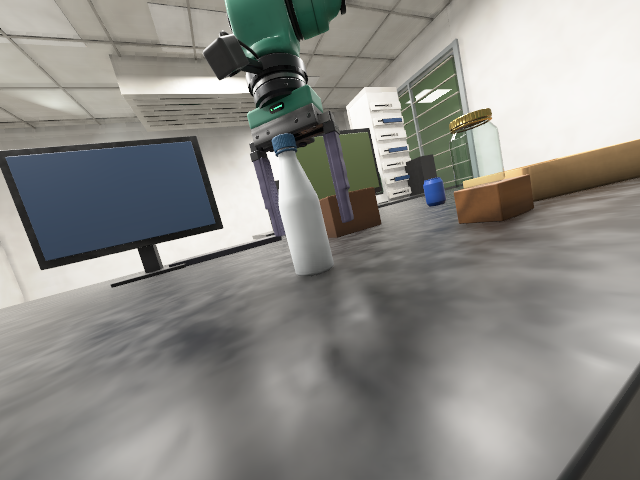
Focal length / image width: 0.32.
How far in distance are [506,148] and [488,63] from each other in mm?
1072

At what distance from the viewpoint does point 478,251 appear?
200mm

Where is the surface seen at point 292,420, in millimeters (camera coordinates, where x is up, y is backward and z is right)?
(-62, -77, -9)

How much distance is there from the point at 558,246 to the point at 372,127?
3.399m

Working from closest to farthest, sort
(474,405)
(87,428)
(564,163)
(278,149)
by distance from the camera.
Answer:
(474,405), (87,428), (278,149), (564,163)

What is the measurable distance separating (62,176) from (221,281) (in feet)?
2.329

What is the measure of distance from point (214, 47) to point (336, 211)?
1.292 ft

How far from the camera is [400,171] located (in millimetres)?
3324

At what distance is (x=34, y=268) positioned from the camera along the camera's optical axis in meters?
3.452

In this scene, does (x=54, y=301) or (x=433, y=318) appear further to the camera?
(x=54, y=301)

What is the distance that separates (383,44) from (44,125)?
5396mm

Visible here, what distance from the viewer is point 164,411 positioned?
0.316 feet

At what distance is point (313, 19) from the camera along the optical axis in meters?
0.234

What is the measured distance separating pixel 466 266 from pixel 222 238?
481.0 centimetres

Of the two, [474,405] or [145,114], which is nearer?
[474,405]

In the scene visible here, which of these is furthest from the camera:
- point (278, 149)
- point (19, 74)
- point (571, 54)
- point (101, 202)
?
point (19, 74)

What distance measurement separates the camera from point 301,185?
0.810 feet

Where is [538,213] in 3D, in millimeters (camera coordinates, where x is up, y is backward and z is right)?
(34, -287, 279)

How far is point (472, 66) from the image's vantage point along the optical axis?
295.9 centimetres

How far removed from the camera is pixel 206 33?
258.7cm

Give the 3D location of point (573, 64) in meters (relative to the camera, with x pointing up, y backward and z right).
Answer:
(1.729, -2.215, 2.497)

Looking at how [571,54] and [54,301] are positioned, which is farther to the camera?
[571,54]

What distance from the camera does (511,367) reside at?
0.076 meters
